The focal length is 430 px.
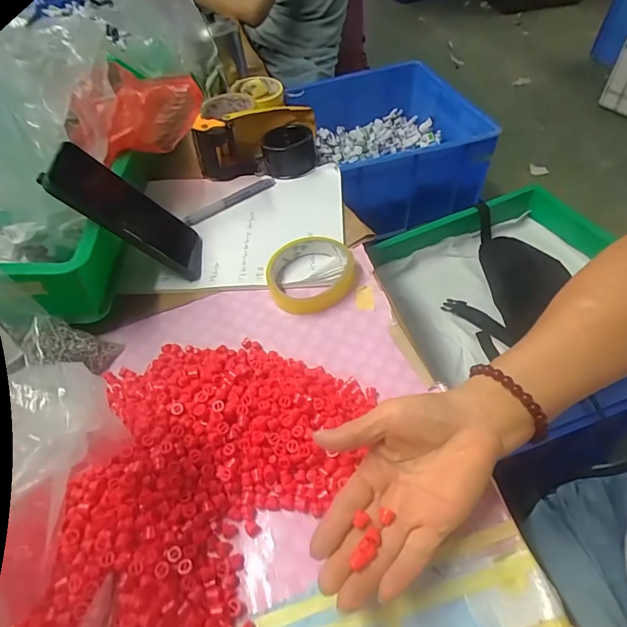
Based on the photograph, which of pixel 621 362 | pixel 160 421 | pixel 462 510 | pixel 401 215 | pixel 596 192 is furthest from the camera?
pixel 596 192

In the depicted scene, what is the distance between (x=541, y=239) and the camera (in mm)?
952

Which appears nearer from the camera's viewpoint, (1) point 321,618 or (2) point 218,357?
(1) point 321,618

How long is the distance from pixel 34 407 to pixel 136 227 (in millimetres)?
238

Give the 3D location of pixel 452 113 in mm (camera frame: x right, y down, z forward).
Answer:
(363, -522, 1116)

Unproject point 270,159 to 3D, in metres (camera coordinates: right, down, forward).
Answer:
(-0.061, -0.218, 0.605)

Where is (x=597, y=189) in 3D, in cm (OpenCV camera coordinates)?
(118.0, -51.6, 177.9)

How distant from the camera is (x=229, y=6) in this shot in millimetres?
1507

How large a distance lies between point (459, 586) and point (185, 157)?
612mm

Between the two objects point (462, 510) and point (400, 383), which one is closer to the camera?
point (462, 510)

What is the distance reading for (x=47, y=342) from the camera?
0.398 m

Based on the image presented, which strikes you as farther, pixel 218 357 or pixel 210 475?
pixel 218 357

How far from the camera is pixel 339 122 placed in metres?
1.275

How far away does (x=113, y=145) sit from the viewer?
522 mm

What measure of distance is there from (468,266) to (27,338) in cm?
78.2

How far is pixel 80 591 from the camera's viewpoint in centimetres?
27.2

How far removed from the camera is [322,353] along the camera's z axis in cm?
40.6

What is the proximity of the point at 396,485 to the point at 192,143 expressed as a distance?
0.540 metres

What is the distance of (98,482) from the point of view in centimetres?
31.2

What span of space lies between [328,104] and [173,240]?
3.049 feet

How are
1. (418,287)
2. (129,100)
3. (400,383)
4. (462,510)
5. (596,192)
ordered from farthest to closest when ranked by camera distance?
(596,192)
(418,287)
(129,100)
(400,383)
(462,510)

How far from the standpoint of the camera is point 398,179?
951mm

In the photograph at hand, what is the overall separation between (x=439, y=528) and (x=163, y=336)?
0.317 meters
